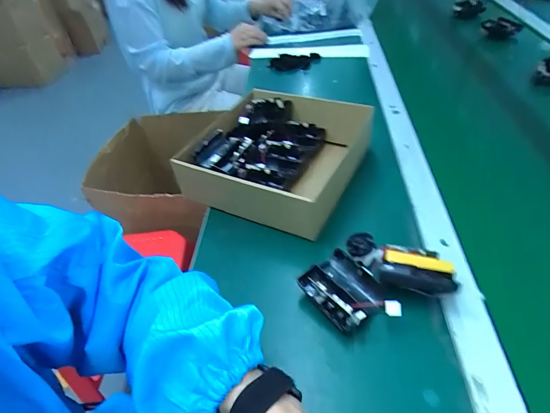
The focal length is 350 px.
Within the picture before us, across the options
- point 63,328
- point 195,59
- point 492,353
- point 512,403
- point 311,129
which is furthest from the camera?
point 195,59

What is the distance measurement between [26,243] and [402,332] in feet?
1.134

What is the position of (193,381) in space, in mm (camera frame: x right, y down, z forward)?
(-58, 123, 247)

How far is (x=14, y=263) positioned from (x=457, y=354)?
38.8cm

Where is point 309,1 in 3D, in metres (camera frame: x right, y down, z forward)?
(0.106, -0.632, 1.084)

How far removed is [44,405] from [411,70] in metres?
1.119

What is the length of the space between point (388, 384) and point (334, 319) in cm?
7.7

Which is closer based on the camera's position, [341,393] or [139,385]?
[139,385]

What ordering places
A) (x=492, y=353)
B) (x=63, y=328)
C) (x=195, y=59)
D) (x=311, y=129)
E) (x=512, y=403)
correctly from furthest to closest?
(x=195, y=59), (x=311, y=129), (x=492, y=353), (x=512, y=403), (x=63, y=328)

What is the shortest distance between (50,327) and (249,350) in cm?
13.8

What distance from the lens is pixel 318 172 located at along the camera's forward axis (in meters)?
0.577

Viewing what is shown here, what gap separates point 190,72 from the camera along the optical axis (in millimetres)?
1060

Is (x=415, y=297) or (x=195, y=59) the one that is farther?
(x=195, y=59)

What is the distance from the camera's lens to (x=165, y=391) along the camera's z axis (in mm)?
249

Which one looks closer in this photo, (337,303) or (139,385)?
(139,385)

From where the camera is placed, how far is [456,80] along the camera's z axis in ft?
4.051

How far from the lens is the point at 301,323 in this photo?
413 mm

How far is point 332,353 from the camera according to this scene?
0.371 metres

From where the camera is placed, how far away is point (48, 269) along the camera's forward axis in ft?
0.832

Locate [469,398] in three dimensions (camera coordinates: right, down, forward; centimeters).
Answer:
(17.6, 17.4, 31.8)

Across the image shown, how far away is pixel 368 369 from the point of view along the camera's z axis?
34.9 cm

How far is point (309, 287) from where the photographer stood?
0.379 metres

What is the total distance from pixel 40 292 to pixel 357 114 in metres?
0.499
